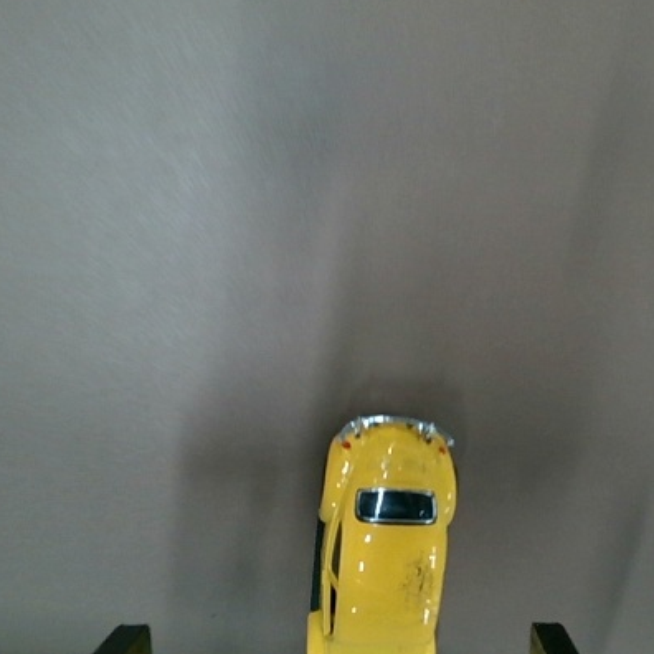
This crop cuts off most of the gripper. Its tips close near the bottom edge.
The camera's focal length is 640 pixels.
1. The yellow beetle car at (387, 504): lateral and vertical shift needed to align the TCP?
Approximately 0.5 inches to the right and 1.0 inches up.
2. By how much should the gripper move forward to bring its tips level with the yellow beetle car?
The yellow beetle car is 1.4 inches ahead.
